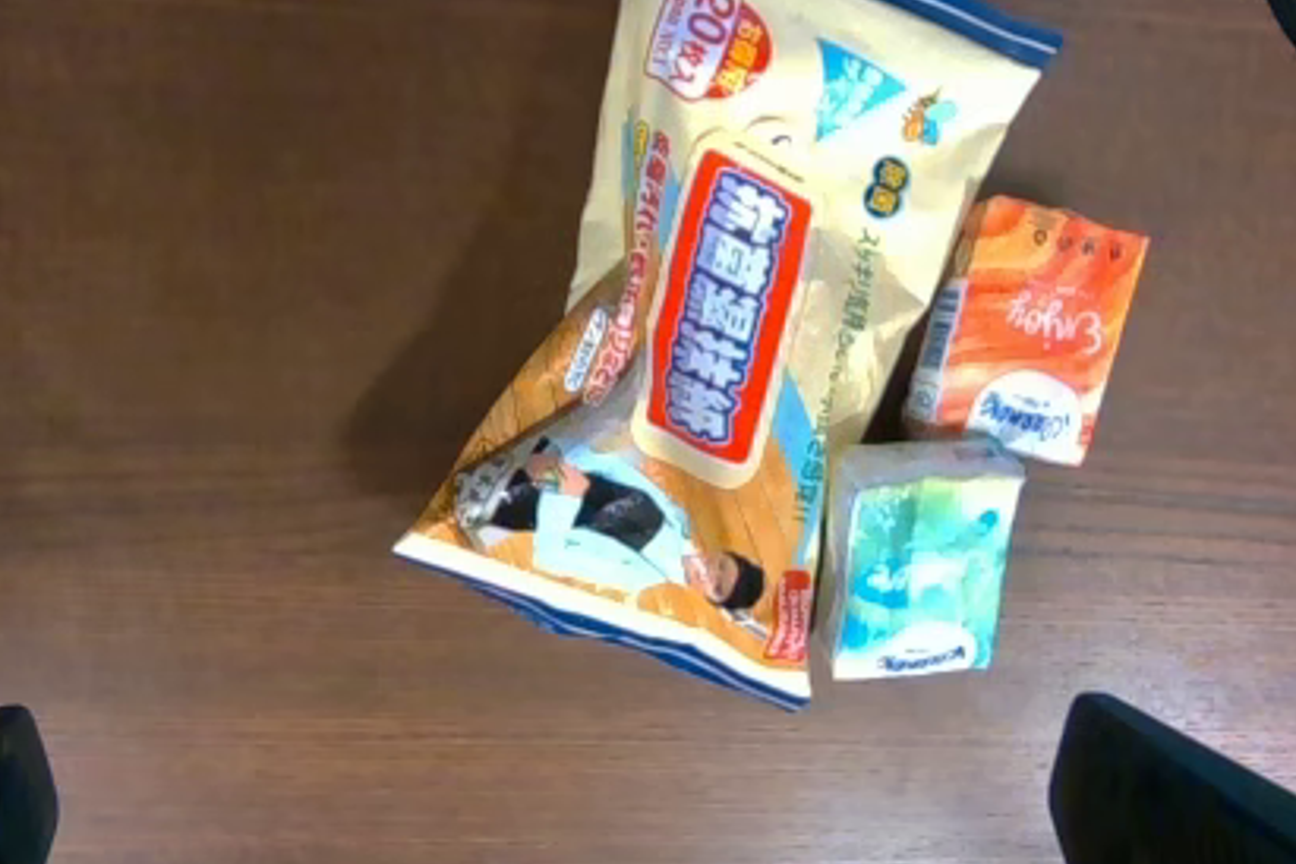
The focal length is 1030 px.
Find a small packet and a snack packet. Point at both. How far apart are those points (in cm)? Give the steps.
Small packet: at (1032, 310), depth ≈ 31.3 cm
Snack packet: at (821, 80), depth ≈ 30.0 cm
Offset across the image ≈ 9.5 cm
Depth offset = 31.3 - 30.0 = 1.3 cm
Total distance = √(offset across the image² + depth offset²) = √(9.5² + 1.3²) = 9.6 cm
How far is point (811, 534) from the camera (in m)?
0.305
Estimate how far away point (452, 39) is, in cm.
31.9
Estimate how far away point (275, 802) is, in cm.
33.8
